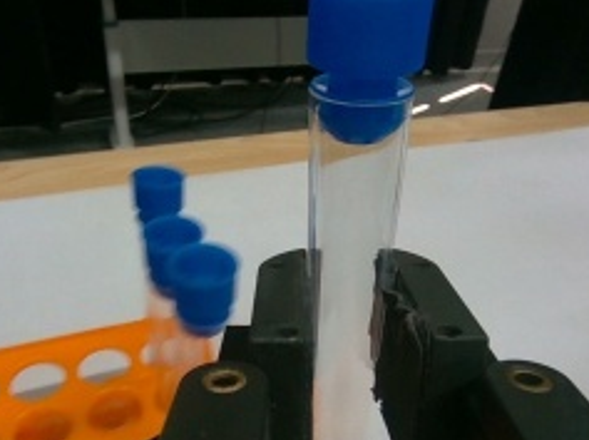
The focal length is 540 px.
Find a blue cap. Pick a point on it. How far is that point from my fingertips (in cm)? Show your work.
Where the fingertips would meet: pixel (339, 315), depth ≈ 11.4 cm
Blue cap: pixel (202, 264), depth ≈ 13.0 cm
Forward = object depth - fingertip depth = 13.0 - 11.4 = 1.6 cm
Right of the fingertips ≈ -3.1 cm
Down from the fingertips ≈ -1.1 cm
Total distance = √(forward² + right² + down²) = √(1.6² + (-3.1)² + (-1.1)²) = 3.7 cm
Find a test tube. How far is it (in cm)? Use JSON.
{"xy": [369, 13], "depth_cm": 5.8}
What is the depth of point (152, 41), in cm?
159.3
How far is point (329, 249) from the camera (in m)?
0.075
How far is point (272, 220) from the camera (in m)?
0.368
